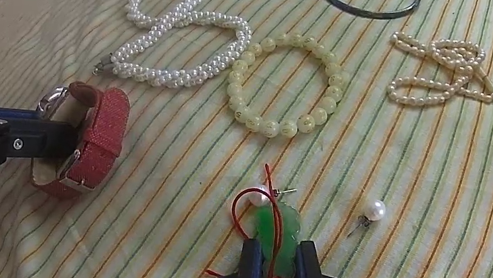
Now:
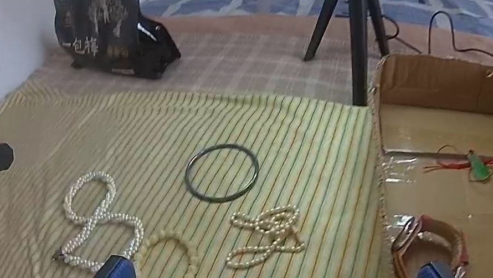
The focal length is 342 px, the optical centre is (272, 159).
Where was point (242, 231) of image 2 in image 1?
[409, 58]
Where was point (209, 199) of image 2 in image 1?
[356, 11]
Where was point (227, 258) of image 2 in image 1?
[389, 87]
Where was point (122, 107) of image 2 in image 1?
out of view
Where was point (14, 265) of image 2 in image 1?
[37, 83]
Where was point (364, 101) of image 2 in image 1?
out of view
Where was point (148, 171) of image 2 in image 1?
out of view
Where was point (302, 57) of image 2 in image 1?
out of view
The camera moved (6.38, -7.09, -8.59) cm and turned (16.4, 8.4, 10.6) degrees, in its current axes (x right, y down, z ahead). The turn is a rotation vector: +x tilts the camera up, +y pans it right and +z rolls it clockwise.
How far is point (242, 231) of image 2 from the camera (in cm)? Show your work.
In image 1: (409, 58)
Lens distortion: too large to triangulate
Depth by eye ≈ 26.8 cm
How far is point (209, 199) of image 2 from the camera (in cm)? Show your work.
In image 1: (356, 11)
Lens distortion: too large to triangulate
Depth by eye ≈ 29.1 cm
